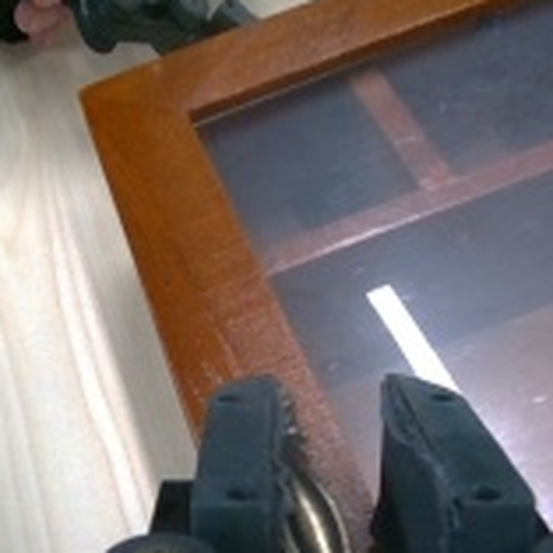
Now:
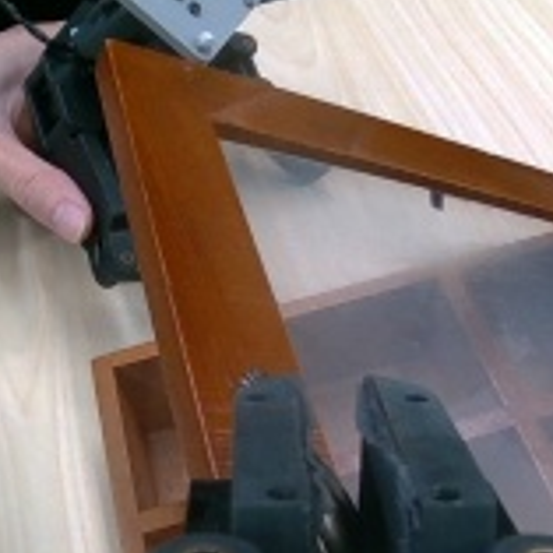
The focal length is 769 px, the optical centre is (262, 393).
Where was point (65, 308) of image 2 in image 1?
[52, 131]
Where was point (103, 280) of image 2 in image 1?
[96, 41]
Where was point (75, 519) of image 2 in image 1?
[89, 366]
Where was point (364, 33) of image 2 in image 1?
out of view
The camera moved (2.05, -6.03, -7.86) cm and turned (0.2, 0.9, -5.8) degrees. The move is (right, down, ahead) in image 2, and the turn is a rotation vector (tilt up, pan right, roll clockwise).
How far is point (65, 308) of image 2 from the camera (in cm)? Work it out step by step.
Match in image 1: (52, 131)
Lens distortion: small
With the camera's turn undone = (52, 131) rotated by (-0.2, -0.9, 5.8) degrees = (67, 112)
Parallax in y = 112 - 308 = -196 px
Pixels from centre = 112 - 393 = -281 px
Depth = (focal length × move down - pixels from centre × move ahead) / parallax = (769 × (-6.03) - (-281) × (-7.86)) / (-196) = (-4637.07 - 2208.66) / (-196) = -6845.73 / (-196) = 34.9 cm
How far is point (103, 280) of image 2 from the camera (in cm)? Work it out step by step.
Match in image 1: (96, 41)
Lens distortion: small
With the camera's turn undone = (96, 41) rotated by (-0.2, -0.9, 5.8) degrees = (120, 28)
Parallax in y = 28 - 280 = -252 px
Pixels from centre = 28 - 393 = -365 px
Depth = (focal length × move down - pixels from centre × move ahead) / parallax = (769 × (-6.03) - (-365) × (-7.86)) / (-252) = (-4637.07 - 2868.9) / (-252) = -7505.97 / (-252) = 29.8 cm
